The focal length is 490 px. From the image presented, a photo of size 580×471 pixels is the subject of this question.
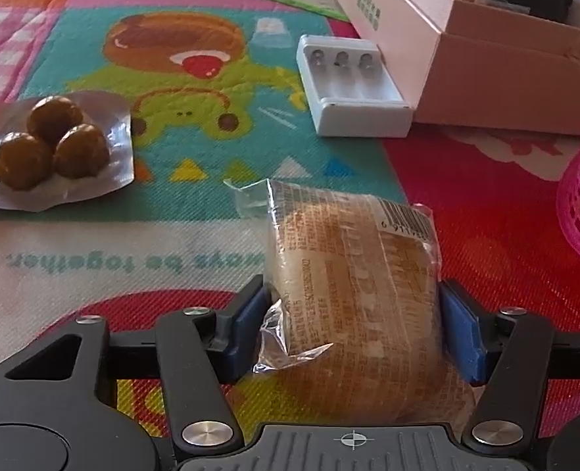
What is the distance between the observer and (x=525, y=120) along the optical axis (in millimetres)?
251

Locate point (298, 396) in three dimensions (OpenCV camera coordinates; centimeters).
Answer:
(0.1, 4.2, 12.4)

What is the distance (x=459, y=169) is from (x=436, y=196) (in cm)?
2.8

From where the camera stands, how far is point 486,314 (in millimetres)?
107

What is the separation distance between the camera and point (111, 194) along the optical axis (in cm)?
19.7

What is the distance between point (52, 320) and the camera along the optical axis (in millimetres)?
155

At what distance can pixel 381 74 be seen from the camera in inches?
10.42

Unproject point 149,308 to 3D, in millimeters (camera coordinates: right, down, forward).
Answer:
(-49, 26, 165)

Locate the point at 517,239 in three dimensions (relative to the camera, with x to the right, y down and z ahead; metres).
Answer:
(0.103, 0.004, 0.208)

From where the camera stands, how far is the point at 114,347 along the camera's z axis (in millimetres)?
95

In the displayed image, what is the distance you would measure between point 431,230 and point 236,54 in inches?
7.39

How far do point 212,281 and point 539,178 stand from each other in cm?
17.9

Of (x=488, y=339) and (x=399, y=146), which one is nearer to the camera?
(x=488, y=339)

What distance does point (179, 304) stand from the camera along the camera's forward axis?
6.64 inches

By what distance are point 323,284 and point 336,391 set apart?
1.09 inches

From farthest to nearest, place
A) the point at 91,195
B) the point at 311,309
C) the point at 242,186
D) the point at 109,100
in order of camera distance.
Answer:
1. the point at 109,100
2. the point at 242,186
3. the point at 91,195
4. the point at 311,309

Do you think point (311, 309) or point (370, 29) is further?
point (370, 29)

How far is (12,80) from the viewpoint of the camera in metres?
0.237

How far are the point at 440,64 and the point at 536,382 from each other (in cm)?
18.2

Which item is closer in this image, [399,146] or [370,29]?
[399,146]

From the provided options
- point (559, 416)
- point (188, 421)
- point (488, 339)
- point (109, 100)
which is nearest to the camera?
point (188, 421)

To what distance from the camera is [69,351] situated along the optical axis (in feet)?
0.294

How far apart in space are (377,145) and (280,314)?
5.50 inches
